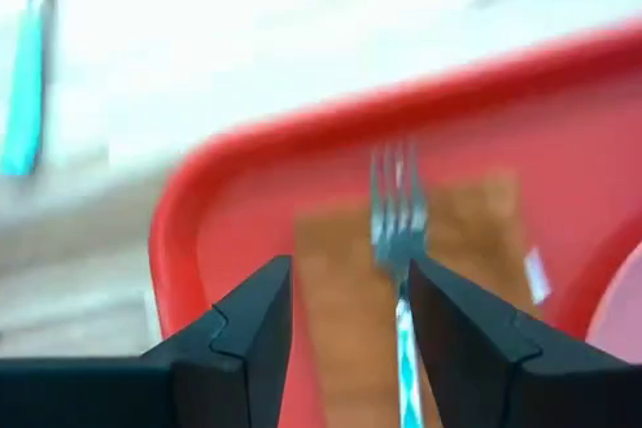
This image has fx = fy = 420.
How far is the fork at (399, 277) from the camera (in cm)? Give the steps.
Actual span ≈ 12.9 cm
Opposite edges: (399, 145), (399, 380)
Span in the image = 380 - 145 = 235 px
Depth = focal length × actual span / span in the image = 420 × 12.9 / 235 = 23.1 cm
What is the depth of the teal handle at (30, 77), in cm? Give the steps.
Actual span ≈ 12.3 cm
Opposite edges: (16, 176), (42, 1)
Span in the image = √((42 - 16)² + (176 - 1)²) = 177 px
Depth = focal length × actual span / span in the image = 420 × 12.3 / 177 = 29.2 cm
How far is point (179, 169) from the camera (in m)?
0.240
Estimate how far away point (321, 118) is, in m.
0.234
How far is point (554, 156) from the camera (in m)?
0.228
